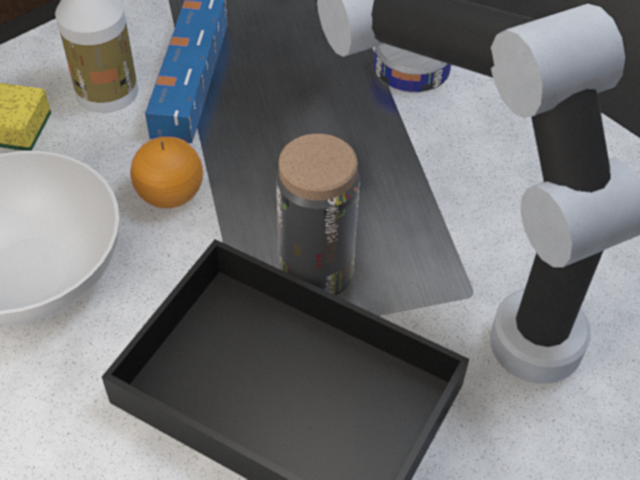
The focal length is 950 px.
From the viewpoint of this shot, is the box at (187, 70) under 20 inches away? no
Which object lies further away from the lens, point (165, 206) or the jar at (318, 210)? point (165, 206)
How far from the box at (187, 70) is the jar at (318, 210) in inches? 12.3 inches
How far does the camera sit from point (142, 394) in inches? 29.2 inches
